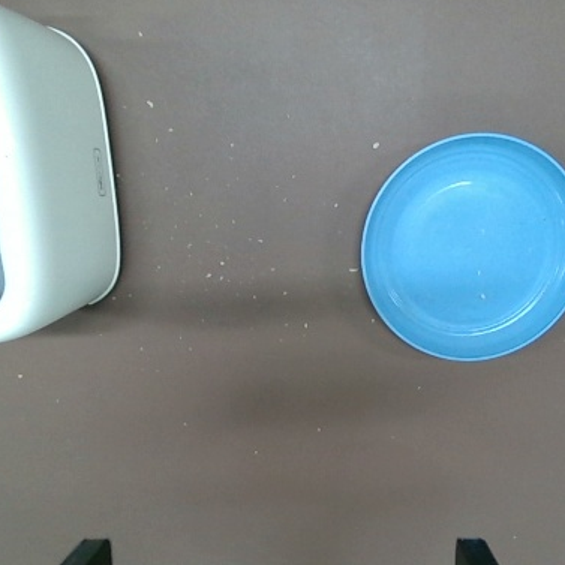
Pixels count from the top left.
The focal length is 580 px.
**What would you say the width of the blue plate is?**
19.8 centimeters

